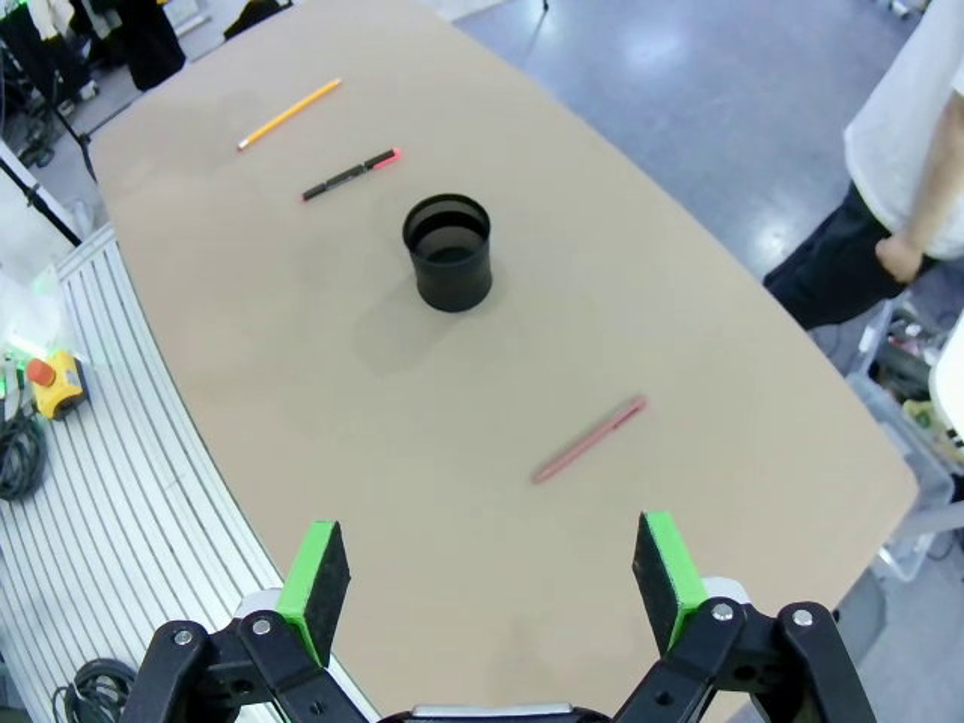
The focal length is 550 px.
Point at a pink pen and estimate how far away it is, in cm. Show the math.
Pixel: (637, 402)
Edges: (534, 481), (645, 398)
Size in pixels = √((645 - 534)² + (481 - 398)²) = 139 px
Actual size ≈ 13.9 cm
Depth = focal length · actual size / size in pixels = 550 · 13.9 / 139 = 55.0 cm
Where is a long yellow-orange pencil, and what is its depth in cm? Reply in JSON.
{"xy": [326, 89], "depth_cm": 70.1}
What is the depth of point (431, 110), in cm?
68.0
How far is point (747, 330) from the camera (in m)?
0.561
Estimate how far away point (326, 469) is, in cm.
52.7
